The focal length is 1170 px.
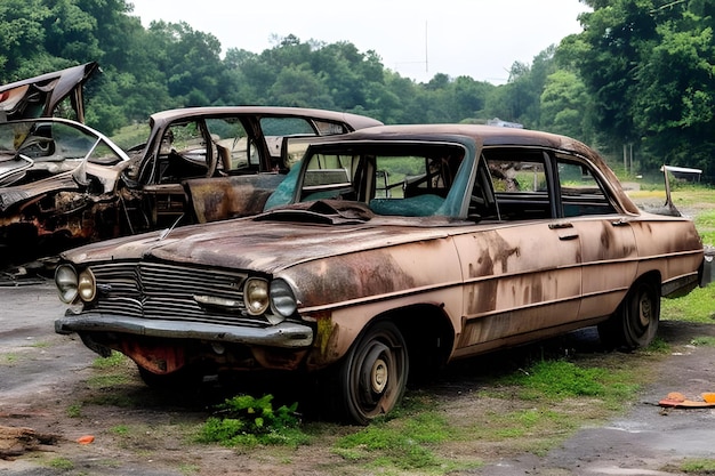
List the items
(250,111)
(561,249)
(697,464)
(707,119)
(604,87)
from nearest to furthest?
(697,464) → (561,249) → (250,111) → (707,119) → (604,87)

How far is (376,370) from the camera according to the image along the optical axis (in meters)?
6.24

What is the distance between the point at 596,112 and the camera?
225 ft

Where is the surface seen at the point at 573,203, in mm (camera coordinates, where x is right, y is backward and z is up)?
(1631, -8828, 258)

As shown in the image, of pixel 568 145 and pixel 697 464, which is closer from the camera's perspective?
pixel 697 464

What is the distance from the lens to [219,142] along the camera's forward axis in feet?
42.1

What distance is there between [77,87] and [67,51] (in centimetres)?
5834

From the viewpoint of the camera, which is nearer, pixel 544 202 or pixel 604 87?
pixel 544 202

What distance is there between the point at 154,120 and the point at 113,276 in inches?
232

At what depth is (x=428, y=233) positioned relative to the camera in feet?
21.8

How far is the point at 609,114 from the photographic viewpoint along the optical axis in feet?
223

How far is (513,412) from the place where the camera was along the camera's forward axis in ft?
21.9

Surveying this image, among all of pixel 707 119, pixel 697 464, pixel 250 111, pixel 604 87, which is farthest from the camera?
pixel 604 87

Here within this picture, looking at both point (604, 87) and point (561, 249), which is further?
point (604, 87)

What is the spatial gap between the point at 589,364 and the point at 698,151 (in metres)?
52.0

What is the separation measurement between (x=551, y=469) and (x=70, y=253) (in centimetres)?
299

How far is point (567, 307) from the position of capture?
7.62m

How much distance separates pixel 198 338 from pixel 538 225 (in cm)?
263

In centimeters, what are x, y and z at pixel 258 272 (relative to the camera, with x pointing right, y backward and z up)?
(-48, -571, -17)

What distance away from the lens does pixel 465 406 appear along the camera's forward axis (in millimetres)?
6801

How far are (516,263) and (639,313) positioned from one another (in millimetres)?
2061

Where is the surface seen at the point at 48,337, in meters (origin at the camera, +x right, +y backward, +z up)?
(-2.44, -9.24, -0.78)

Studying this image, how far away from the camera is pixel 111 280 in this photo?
631 cm
